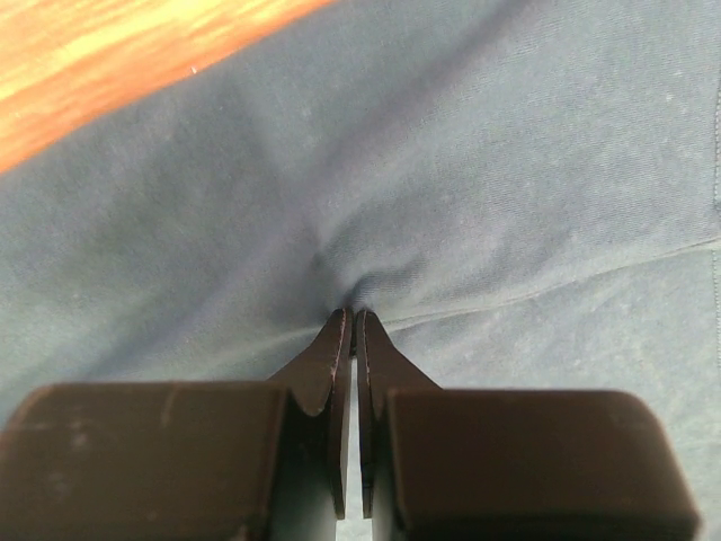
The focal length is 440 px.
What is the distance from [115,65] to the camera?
0.393 feet

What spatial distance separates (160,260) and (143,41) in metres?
0.063

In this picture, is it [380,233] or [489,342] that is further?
[489,342]

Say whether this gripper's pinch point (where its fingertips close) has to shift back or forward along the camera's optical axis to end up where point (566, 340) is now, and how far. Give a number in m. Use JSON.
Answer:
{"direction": "forward", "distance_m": 0.022}

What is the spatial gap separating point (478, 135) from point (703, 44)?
7.6 centimetres

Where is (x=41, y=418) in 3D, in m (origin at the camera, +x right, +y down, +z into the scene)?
(-0.025, 0.011, 0.033)

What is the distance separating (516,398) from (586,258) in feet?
0.462

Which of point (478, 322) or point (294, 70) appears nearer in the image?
point (294, 70)

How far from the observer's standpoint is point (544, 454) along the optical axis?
0.032 m

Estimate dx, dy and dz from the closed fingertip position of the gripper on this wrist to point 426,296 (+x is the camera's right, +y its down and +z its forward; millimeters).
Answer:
(25, -8, 6)

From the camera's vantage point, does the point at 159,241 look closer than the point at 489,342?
Yes

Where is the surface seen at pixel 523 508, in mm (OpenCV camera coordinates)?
(11, 16, 30)

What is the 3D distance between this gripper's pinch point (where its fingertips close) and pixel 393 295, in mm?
17

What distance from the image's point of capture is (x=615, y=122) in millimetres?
144

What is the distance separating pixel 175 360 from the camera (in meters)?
0.153

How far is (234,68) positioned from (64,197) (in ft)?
0.210

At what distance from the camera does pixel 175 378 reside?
156mm

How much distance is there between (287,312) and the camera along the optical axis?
0.152 meters

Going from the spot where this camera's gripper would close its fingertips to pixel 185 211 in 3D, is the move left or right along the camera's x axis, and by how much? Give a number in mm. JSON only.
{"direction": "left", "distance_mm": 52}

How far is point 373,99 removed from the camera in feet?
0.435

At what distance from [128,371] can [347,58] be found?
12.6cm

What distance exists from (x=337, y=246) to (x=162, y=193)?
0.183ft

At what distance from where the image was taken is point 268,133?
132 millimetres

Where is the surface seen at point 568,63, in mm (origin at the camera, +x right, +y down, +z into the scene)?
(64, -64, 136)

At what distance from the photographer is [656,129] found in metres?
0.146
